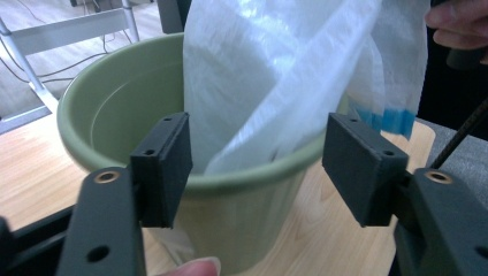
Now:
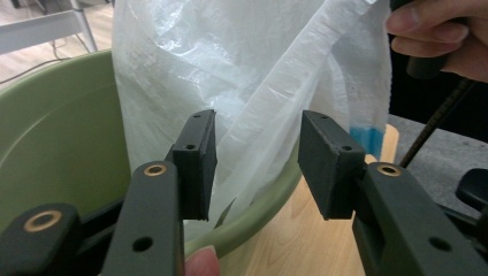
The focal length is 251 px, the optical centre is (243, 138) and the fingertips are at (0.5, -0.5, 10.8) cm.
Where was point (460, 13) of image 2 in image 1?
out of view
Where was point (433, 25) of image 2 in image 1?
[469, 21]
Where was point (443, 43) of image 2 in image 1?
[481, 36]
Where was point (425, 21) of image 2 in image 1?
[461, 16]
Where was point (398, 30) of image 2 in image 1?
[436, 23]
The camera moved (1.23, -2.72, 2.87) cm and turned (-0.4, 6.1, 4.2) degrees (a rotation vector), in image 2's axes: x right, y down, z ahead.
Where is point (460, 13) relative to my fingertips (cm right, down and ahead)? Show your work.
Match in image 1: out of view, so can't triangulate
Estimated depth ≈ 14.2 cm
Right of the camera = (x − centre x) × depth / focal length = (460 − 243) × 14.2 / 251 = 12.3 cm
Down from the camera = (y − centre y) × depth / focal length = (13 − 138) × 14.2 / 251 = -7.1 cm
From the fingertips = (right, down, depth) − fingertips = (12.3, -7.1, 14.2) − (0.5, -0.5, 10.8) = (11.8, -6.6, 3.4) cm
Between the fingers? no
